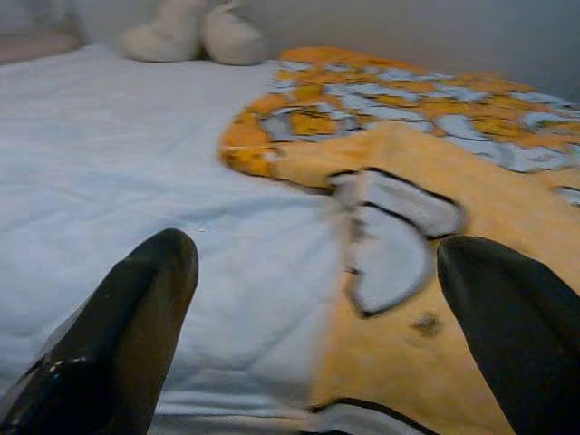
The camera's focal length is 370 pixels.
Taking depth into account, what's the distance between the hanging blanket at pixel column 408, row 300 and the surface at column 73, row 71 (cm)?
Taking depth into account, the hanging blanket at pixel column 408, row 300 and the surface at column 73, row 71 are 106.4 centimetres apart.
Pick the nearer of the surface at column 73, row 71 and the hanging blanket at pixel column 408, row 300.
Between the hanging blanket at pixel column 408, row 300 and the surface at column 73, row 71, the nearer to the camera turns out to be the hanging blanket at pixel column 408, row 300.
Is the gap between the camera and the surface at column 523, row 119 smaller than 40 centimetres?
no
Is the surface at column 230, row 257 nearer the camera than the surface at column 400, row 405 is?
no
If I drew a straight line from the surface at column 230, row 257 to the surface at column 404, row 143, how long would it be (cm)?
The distance separating the surface at column 230, row 257 and the surface at column 404, row 143 is roughly 23.4 centimetres.
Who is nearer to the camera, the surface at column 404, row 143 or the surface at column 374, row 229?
In this photo, of the surface at column 404, row 143 and the surface at column 374, row 229, the one closer to the camera is the surface at column 374, row 229.
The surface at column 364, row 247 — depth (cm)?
The estimated depth of the surface at column 364, row 247 from the camera is 33.4 centimetres.
